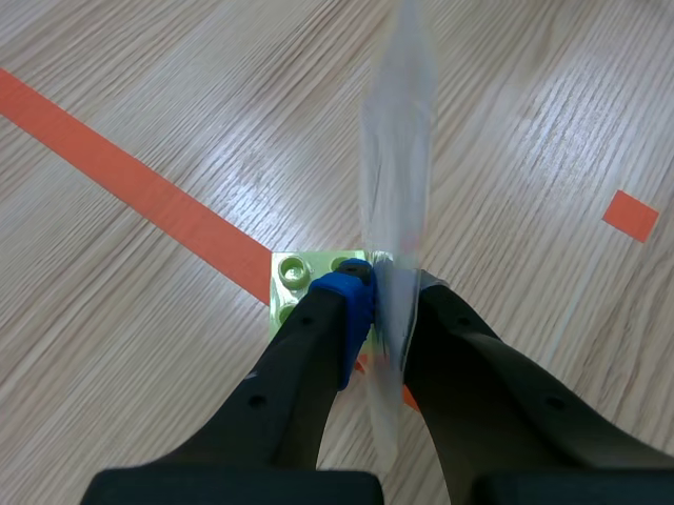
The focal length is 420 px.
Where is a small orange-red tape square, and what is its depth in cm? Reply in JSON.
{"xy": [628, 215], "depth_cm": 18.3}
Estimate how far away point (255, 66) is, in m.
0.220
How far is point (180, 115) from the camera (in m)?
0.211
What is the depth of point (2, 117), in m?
0.215
